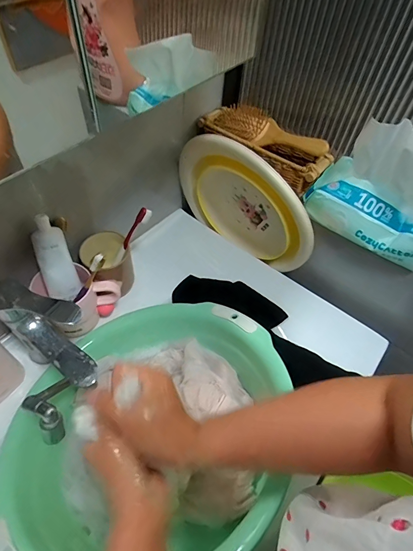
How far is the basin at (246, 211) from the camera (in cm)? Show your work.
Edges: (179, 155), (313, 244)
Actual span parallel to the image plane ≈ 29.4 cm
Span in pixels = √((313 − 179)² + (244 − 155)²) = 161 px
Focal length ≈ 340 px
Distance = focal length × actual span / span in pixels = 340 × 29.4 / 161 = 62.1 cm
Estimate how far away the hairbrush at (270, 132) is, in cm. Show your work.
Edges: (219, 108), (319, 156)
Actual span parallel to the image plane ≈ 19.1 cm
Span in pixels = √((319 − 219)² + (156 − 108)²) = 111 px
Distance = focal length × actual span / span in pixels = 340 × 19.1 / 111 = 58.5 cm
